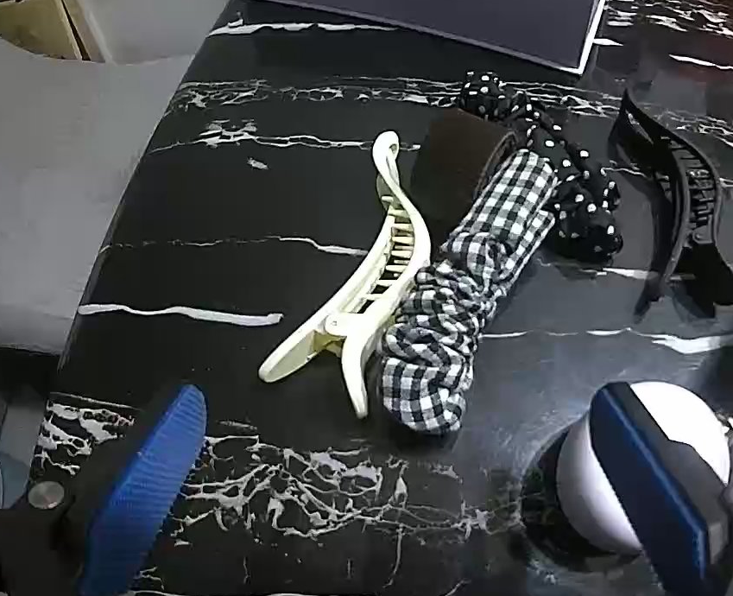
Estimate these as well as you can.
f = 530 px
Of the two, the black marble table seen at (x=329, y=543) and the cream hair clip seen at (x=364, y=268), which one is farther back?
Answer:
The cream hair clip is further away.
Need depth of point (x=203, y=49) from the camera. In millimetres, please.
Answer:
I'd say 283 millimetres.
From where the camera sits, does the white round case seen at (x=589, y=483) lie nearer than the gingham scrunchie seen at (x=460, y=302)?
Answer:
yes
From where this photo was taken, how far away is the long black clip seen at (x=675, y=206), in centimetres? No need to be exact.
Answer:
I'd say 19 centimetres.
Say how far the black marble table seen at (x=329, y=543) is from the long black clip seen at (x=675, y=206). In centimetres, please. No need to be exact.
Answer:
It's about 18 centimetres.
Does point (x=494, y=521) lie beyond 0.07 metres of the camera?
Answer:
yes
